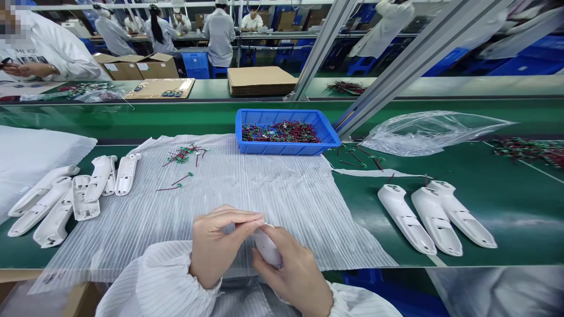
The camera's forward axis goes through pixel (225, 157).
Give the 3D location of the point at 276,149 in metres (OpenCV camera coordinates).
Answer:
(0.132, -0.026, 0.357)

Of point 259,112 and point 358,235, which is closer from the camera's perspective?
point 358,235

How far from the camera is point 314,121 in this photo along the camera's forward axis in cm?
41.3

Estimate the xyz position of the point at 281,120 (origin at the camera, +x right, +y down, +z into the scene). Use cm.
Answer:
(17.5, -15.3, 43.5)

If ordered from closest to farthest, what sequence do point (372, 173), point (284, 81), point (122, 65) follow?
point (372, 173)
point (284, 81)
point (122, 65)

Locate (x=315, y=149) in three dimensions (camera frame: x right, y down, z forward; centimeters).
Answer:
(22.7, -2.4, 34.8)

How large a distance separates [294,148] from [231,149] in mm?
165

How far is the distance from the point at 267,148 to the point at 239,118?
0.13 metres

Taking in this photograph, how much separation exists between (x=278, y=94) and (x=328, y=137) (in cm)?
46.1

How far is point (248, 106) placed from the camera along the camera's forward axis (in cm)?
65.3

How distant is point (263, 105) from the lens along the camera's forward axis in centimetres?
64.6

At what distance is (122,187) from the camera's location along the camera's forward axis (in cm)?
31.4

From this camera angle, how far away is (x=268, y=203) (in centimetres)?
29.1

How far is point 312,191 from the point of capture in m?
0.31

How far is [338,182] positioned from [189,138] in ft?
1.34

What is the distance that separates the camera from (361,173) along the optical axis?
337 millimetres

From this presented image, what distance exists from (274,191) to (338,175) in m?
0.17

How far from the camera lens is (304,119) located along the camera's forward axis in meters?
0.43

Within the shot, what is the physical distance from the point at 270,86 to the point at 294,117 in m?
0.33

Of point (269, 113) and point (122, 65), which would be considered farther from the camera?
point (122, 65)

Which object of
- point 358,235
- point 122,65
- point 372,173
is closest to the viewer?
point 358,235

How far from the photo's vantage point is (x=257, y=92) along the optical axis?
0.65 meters
